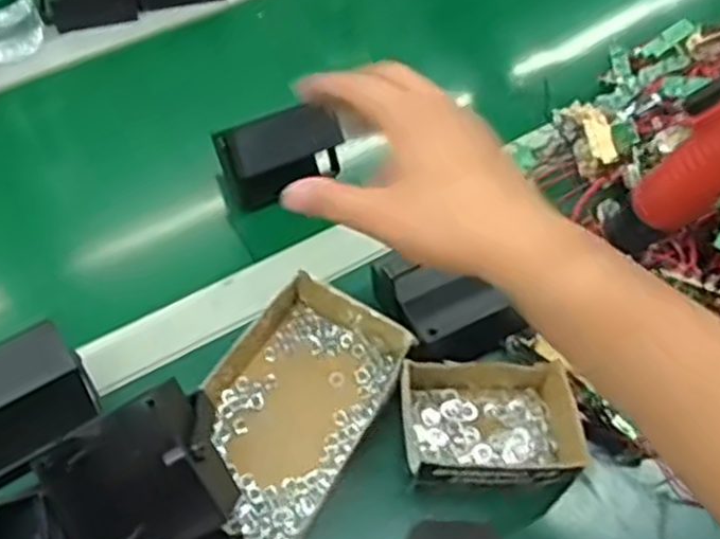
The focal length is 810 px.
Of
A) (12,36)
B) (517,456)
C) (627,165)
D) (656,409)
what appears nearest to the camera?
(656,409)

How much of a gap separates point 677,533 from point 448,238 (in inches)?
10.23

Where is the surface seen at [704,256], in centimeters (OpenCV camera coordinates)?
(23.1, -1.0, 58.1)

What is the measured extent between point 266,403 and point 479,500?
0.150 metres

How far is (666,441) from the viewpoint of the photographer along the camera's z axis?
404mm

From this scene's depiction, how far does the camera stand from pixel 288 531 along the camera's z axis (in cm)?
50.6

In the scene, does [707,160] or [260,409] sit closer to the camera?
[707,160]

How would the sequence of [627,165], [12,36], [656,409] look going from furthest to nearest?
[12,36] > [627,165] > [656,409]

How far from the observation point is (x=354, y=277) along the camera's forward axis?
0.603m

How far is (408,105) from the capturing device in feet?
1.413

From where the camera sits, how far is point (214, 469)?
45.5cm

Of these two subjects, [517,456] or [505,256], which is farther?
[517,456]

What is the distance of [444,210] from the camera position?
0.411 meters

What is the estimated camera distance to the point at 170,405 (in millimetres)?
448

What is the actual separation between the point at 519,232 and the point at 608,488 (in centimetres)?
22.8

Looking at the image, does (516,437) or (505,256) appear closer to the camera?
(505,256)

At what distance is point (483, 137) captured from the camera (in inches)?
16.62

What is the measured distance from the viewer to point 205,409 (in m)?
0.477

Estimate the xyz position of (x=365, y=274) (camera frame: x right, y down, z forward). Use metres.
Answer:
(0.003, 0.003, 0.597)

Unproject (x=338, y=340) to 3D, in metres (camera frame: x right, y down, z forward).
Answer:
(-0.017, 0.050, 0.583)

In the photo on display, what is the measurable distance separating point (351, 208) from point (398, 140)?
0.043 meters

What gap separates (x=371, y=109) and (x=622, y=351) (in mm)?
173

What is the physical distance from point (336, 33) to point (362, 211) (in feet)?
1.881
